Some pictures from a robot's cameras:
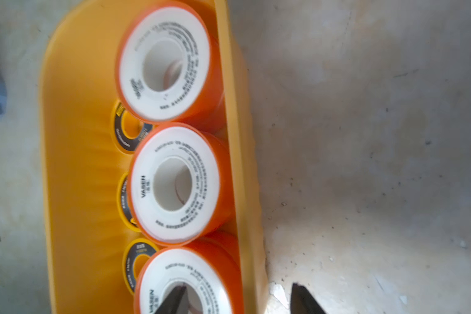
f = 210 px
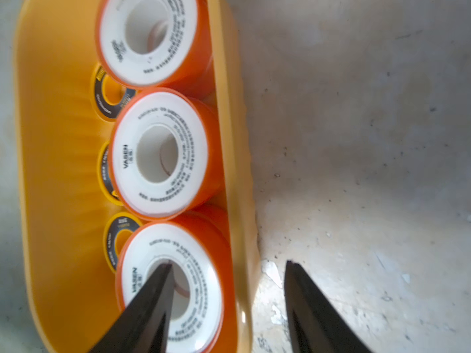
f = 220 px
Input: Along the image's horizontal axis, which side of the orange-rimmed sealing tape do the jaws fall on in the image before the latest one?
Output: right
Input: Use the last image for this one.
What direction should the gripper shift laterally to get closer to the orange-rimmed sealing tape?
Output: left
